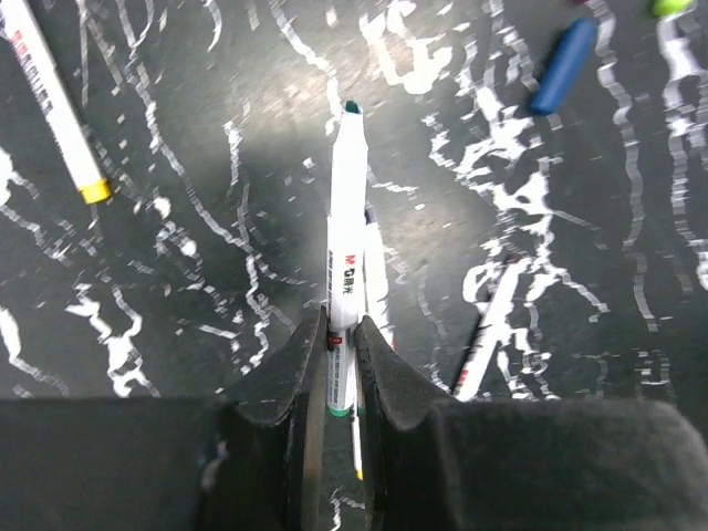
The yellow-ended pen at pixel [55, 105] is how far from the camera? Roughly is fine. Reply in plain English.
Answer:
Seen from the camera, the yellow-ended pen at pixel [55, 105] lies at a depth of 172 millimetres.
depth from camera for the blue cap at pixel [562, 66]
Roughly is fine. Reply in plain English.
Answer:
The range from the camera to the blue cap at pixel [562, 66] is 200 millimetres.
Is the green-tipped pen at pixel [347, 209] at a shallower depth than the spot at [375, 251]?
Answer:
yes
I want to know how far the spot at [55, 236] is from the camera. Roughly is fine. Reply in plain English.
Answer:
Relative to the camera, the spot at [55, 236] sits at a depth of 194 millimetres.
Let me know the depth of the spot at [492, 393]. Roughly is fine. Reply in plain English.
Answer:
The spot at [492, 393] is at a depth of 252 millimetres.
